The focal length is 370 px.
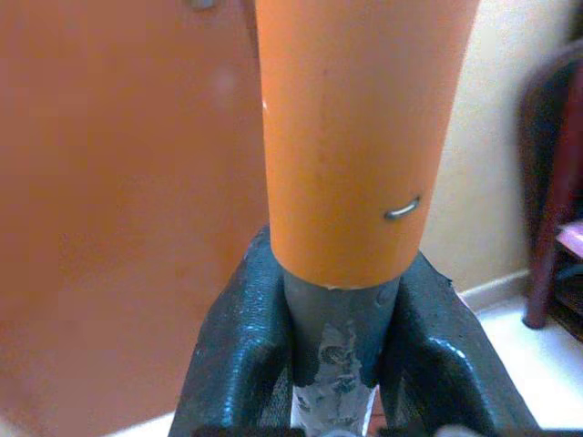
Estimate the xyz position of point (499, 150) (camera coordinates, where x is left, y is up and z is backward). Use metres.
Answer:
(-0.431, 0.145, -0.782)

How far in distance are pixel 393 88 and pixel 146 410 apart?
1021 mm

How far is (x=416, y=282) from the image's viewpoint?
0.227 ft

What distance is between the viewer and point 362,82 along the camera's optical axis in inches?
1.84

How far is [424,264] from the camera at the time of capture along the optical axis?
7.4 cm

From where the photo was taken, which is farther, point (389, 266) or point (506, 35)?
point (506, 35)

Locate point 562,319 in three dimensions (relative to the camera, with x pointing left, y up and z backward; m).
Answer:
(-0.607, -0.227, -0.843)

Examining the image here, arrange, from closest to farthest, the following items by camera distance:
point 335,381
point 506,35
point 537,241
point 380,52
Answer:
point 380,52 < point 335,381 < point 506,35 < point 537,241

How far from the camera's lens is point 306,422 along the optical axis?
0.287 ft

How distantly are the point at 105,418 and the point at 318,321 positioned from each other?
3.341ft

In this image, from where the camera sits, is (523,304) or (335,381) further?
(523,304)

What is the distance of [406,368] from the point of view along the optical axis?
65 millimetres

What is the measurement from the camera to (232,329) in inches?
2.39

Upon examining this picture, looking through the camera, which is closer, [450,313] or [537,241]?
[450,313]

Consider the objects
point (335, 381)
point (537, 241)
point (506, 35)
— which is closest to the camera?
point (335, 381)

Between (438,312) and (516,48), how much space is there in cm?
80.0

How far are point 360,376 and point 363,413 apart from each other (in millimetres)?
18

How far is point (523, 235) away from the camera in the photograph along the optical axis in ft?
2.956

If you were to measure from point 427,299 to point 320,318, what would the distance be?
0.020m

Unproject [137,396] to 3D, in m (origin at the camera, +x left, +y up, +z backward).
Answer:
(0.366, -0.409, -0.853)

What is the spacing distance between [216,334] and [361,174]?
0.035 m

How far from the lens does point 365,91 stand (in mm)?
47

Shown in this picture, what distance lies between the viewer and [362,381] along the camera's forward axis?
0.074 meters
